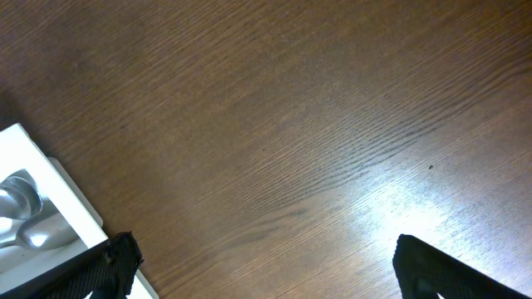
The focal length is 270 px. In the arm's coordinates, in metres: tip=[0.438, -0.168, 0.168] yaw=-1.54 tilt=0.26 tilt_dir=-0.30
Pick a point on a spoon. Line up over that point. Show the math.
Spoon: pixel (45, 232)
Spot straight below the gripper: (249, 152)
Offset right in the image ≈ -0.190 m
Offset up in the image ≈ -0.072 m
Image right, in the arm's axes = (cos(yaw), sin(yaw)) = (cos(-1.54), sin(-1.54)) = (0.031, -1.000)
Image up, in the arm's axes = (-sin(yaw), cos(yaw)) = (1.000, 0.031)
Move = offset right · image right + offset up · image up = -0.190 · (0.031, -1.000) + (-0.072) · (1.000, 0.031) = (-0.078, 0.188) m
Target = tip + move = (0.438, -0.168) + (-0.078, 0.188) = (0.360, 0.020) m
Distance to move = √((-0.078)² + 0.188²) = 0.204 m
Lined up before moving (within 0.02 m)? 0.204 ≥ 0.02, so no
